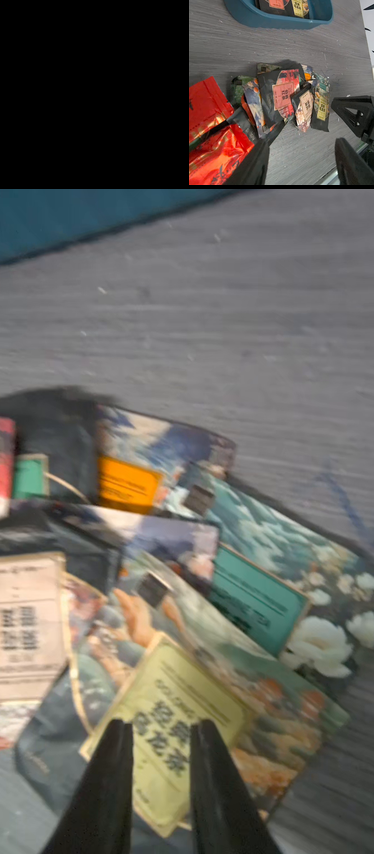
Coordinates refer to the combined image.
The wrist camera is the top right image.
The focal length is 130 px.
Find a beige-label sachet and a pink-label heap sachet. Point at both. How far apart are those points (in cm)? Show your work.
Beige-label sachet: at (308, 108), depth ≈ 26.7 cm
Pink-label heap sachet: at (284, 94), depth ≈ 22.2 cm
Offset in the image plane ≈ 5.6 cm
Depth offset = 26.7 - 22.2 = 4.5 cm
Total distance = sqrt(offset in the image plane^2 + depth offset^2) = sqrt(5.6^2 + 4.5^2) = 7.2 cm
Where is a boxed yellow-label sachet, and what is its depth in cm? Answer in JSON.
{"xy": [298, 4], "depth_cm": 32.7}
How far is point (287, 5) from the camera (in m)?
0.293
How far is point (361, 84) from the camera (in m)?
0.521
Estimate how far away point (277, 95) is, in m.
0.210
